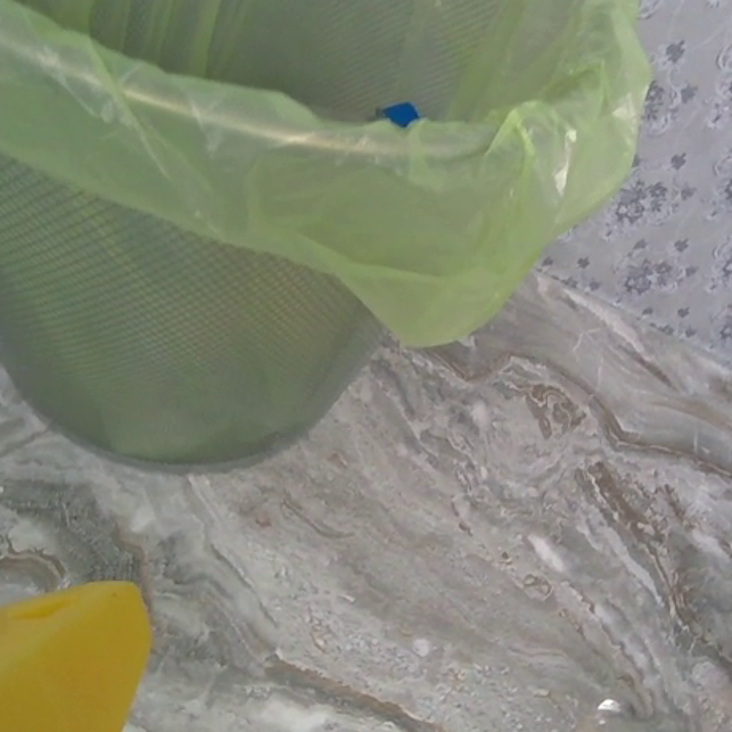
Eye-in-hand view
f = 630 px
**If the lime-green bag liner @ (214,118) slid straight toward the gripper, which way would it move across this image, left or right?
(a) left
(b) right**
(b)

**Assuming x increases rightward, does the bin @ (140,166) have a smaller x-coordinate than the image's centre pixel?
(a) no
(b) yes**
(b)

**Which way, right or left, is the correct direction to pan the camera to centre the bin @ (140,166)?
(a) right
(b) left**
(b)

